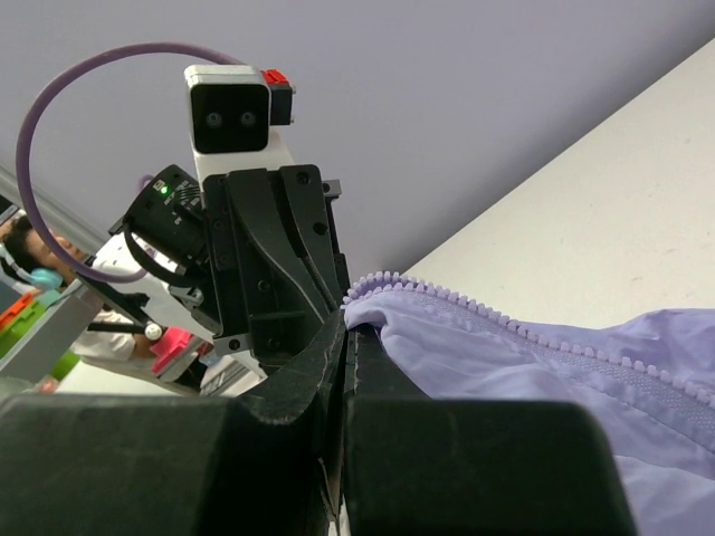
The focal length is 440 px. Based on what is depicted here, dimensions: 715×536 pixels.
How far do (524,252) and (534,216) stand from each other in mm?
69

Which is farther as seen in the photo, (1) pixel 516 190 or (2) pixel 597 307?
(1) pixel 516 190

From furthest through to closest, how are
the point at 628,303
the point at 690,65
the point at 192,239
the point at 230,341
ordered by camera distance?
the point at 690,65
the point at 628,303
the point at 192,239
the point at 230,341

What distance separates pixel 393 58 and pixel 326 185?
431mm

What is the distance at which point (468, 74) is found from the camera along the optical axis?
61.9 cm

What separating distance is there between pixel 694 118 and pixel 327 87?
454 millimetres

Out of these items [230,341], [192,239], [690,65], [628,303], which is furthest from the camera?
[690,65]

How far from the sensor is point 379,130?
25.85 inches

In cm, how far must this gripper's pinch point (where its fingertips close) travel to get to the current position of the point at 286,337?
8.0

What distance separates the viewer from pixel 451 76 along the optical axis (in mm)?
621

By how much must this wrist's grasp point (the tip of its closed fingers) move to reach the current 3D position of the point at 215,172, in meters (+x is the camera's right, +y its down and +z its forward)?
(-0.076, -0.069, 0.087)

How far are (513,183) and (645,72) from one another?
23.3 centimetres

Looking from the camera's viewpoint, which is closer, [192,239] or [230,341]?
[230,341]

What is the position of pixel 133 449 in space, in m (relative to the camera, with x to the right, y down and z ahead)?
(-0.017, 0.013, 0.032)

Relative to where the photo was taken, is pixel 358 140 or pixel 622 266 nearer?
pixel 622 266

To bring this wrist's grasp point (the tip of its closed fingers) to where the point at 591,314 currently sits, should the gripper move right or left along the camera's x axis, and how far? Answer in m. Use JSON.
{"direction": "right", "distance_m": 0.218}

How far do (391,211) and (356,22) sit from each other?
0.917 feet

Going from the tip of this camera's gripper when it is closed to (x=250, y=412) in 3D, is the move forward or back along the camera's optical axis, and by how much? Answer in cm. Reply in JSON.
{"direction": "back", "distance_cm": 10.9}

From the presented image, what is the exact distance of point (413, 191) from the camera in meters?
0.708

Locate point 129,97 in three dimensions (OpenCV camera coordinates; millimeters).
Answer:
(-329, -232, 603)

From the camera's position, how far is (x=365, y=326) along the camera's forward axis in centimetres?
12.7

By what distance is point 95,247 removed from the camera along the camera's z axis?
0.695 meters

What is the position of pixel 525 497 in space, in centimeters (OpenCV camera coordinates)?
(1.1, 1.6, 3.0)

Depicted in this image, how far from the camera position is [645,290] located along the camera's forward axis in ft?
1.277

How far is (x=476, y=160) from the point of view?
2.239 feet

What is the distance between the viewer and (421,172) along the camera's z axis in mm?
691

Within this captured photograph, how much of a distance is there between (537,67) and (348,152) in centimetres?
29.6
